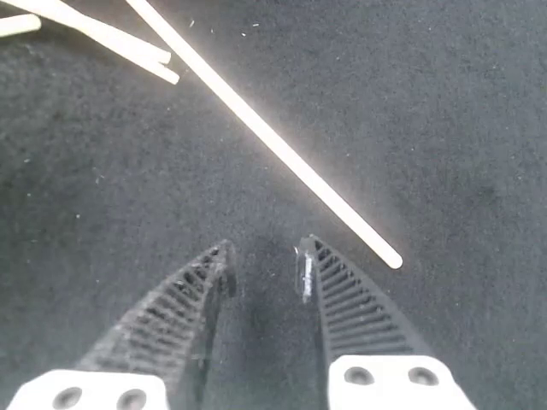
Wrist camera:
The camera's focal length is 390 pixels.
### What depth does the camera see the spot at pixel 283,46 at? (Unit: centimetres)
~17.1 centimetres

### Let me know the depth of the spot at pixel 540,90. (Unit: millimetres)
~191 millimetres

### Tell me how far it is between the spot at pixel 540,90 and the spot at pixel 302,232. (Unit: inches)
~5.6 inches

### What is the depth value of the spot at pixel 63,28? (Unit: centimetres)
~15.6 centimetres

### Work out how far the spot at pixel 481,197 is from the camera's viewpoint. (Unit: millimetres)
~172 millimetres

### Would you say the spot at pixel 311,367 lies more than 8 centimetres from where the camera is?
Yes

